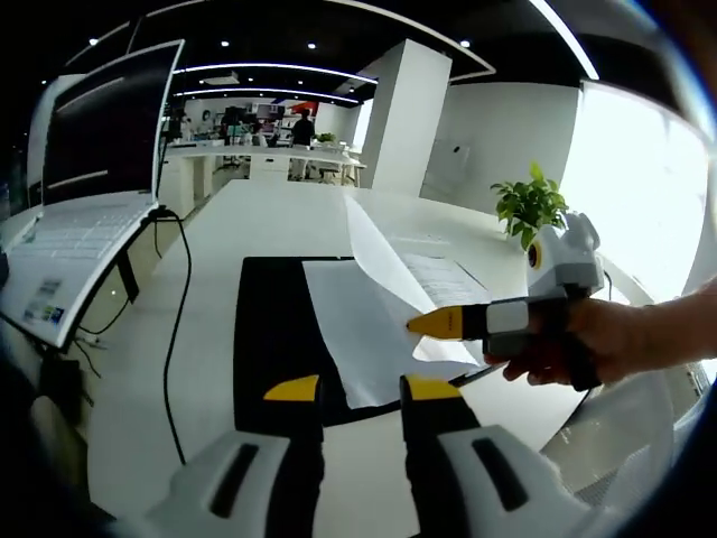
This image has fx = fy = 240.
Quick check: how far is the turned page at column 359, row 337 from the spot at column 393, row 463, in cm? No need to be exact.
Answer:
16cm
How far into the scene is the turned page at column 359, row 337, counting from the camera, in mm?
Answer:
295mm
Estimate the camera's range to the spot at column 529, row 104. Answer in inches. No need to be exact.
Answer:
72in
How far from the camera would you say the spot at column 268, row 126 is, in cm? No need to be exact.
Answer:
383cm
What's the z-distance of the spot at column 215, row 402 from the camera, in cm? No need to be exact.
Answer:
17cm
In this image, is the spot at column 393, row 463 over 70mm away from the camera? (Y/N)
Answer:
Y
